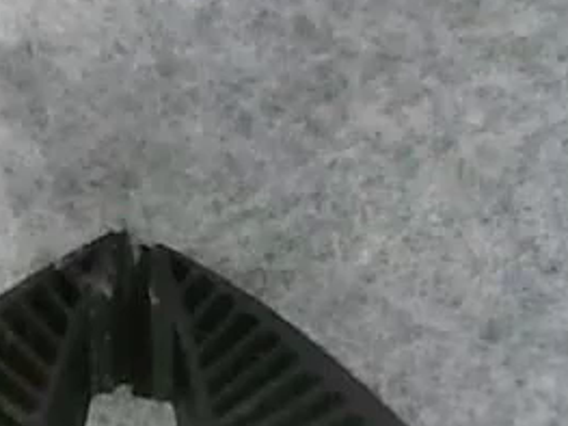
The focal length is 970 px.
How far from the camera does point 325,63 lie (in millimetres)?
120

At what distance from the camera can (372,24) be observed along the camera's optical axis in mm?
120

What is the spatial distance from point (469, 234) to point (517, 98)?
0.018m

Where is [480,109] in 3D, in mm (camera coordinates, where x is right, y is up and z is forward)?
(24, 13, 123)

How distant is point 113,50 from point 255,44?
1.8 cm

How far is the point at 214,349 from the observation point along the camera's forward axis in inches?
4.26

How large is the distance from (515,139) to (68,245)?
5.7 centimetres

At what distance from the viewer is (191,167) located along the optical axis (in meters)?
0.121

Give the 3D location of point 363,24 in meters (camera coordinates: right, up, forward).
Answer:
(0.010, 0.023, 0.120)

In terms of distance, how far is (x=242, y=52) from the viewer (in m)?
0.119

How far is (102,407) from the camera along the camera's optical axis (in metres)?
0.126

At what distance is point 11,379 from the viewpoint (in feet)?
0.325

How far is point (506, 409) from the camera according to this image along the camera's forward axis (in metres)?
0.130

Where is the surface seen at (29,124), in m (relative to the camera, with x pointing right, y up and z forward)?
(-0.032, 0.011, 0.119)

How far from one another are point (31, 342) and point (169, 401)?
0.70 inches

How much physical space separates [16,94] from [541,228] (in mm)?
68

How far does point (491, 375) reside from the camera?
12.9 centimetres

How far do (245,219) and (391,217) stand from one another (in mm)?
18
